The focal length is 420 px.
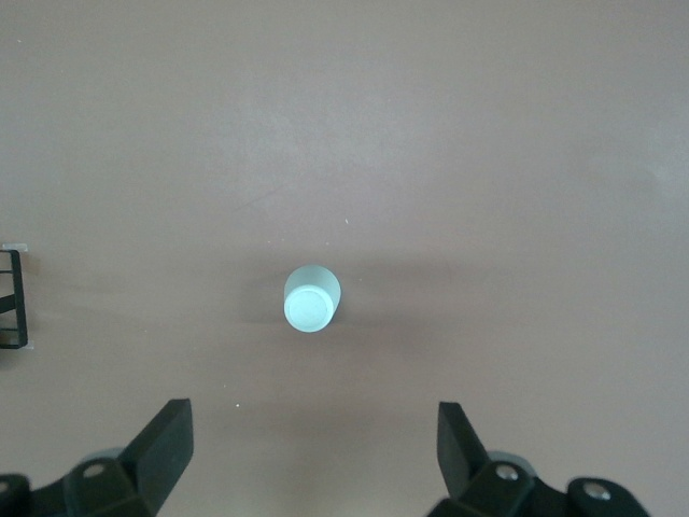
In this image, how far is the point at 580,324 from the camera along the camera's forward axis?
0.580m

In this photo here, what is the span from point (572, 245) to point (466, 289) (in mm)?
154

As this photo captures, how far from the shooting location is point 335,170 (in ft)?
1.758

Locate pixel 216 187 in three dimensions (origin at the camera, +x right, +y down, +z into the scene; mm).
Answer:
(-168, -93, 535)

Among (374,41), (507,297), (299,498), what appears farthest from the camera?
(299,498)

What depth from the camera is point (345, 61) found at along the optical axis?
515mm

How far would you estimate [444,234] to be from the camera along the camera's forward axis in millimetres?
553

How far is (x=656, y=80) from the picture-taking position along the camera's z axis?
1.740 feet

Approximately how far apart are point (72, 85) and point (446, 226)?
50.2 cm

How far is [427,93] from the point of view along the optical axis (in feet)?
1.719

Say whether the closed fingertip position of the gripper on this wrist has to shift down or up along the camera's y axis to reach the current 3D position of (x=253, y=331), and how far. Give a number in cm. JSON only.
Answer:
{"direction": "down", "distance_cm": 3.7}

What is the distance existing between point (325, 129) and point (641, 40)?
16.32 inches

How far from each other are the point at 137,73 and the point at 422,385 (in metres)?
0.552

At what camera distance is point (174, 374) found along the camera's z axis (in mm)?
573

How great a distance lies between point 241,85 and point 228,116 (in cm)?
4.1

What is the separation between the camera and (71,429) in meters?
0.580

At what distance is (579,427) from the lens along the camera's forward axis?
1.984 ft

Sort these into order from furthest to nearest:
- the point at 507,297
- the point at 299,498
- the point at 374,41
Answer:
1. the point at 299,498
2. the point at 507,297
3. the point at 374,41

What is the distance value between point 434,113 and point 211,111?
0.921 feet

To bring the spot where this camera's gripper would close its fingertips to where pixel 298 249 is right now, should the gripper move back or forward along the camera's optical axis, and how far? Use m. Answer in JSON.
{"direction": "forward", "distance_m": 0.387}

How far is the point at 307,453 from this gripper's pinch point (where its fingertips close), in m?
0.489

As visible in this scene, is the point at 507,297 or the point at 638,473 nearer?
the point at 507,297

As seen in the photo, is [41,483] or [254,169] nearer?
[254,169]

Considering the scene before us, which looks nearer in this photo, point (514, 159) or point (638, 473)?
point (514, 159)

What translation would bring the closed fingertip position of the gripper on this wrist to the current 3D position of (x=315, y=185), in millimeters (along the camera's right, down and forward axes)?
(-30, -156, 374)

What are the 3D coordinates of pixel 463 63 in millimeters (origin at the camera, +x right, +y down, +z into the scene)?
(146, -248, 520)

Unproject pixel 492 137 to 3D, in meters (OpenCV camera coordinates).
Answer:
(0.187, -0.158, 0.535)
